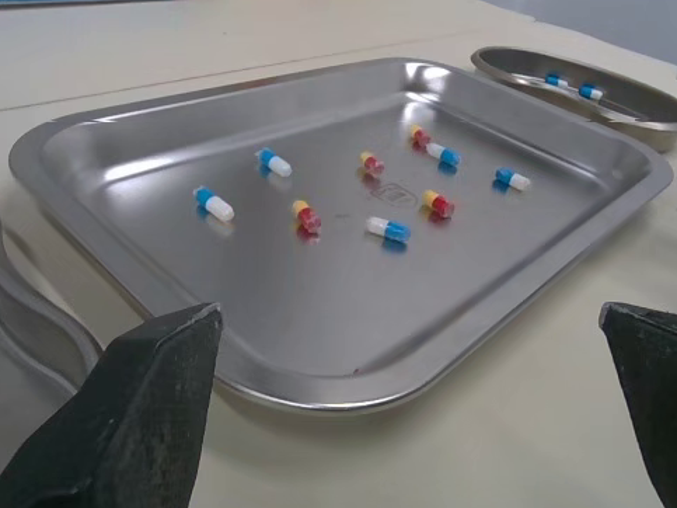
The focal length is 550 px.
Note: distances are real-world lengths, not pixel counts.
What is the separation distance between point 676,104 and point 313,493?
1.403 ft

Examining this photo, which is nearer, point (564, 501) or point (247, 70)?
point (564, 501)

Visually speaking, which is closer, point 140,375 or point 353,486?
point 140,375

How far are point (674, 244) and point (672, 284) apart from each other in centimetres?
4.3

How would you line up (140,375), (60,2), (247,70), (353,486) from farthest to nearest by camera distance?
1. (60,2)
2. (247,70)
3. (353,486)
4. (140,375)

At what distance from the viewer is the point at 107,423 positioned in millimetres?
62

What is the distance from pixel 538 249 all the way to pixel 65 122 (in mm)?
225

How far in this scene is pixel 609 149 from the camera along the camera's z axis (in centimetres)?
33.9

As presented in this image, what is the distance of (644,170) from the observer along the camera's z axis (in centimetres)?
31.7

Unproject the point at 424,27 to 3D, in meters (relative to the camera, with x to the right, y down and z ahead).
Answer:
(0.091, -0.240, 0.589)

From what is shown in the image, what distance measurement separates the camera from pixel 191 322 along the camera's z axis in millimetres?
87

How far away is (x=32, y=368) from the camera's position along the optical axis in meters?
0.16

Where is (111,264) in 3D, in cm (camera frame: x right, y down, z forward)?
(-7.2, 0.3, 18.0)

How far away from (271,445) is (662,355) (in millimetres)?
108

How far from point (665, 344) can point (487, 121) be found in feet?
1.08

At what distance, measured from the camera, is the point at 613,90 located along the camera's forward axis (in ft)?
1.53

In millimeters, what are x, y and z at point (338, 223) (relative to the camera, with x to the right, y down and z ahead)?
(0, -14, 259)

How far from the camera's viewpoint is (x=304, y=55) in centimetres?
45.9

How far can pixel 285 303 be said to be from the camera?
0.21m

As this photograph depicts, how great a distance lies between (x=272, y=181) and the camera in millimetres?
284

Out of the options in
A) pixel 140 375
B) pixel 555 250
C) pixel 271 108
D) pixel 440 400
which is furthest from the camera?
pixel 271 108

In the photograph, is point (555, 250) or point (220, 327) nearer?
point (220, 327)
